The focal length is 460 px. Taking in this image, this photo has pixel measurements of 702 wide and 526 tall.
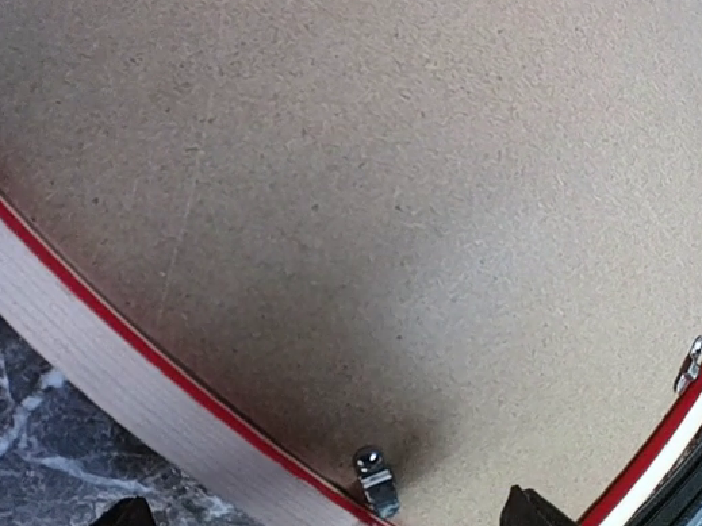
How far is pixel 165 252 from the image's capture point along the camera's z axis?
3.72 inches

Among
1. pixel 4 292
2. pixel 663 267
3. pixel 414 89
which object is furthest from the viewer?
pixel 663 267

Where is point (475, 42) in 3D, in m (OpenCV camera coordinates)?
(0.032, -0.055, 0.105)

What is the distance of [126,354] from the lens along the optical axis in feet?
0.296

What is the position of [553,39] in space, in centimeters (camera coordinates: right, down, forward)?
(5.7, -6.2, 11.1)

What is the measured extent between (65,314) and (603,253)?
0.143 metres

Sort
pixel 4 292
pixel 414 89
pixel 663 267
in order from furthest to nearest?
pixel 663 267 → pixel 414 89 → pixel 4 292

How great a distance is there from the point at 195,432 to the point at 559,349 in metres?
0.101

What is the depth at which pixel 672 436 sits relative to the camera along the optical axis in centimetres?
14.3

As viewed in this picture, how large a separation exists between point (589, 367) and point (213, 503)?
0.119m

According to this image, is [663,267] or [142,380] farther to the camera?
[663,267]

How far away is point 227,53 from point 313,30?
0.020 meters

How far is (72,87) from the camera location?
84 mm

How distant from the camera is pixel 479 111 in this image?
10.8cm

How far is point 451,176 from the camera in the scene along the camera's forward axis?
0.356 feet

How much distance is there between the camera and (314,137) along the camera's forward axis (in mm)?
99

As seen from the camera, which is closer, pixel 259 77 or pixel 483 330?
pixel 259 77

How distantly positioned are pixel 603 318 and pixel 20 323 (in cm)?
15.7

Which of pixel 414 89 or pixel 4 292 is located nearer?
pixel 4 292

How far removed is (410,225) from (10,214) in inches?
3.63

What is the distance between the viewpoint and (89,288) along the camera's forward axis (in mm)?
91

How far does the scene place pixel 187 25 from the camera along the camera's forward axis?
8.8cm

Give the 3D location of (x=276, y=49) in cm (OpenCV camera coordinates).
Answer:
(-1.6, -4.7, 9.4)
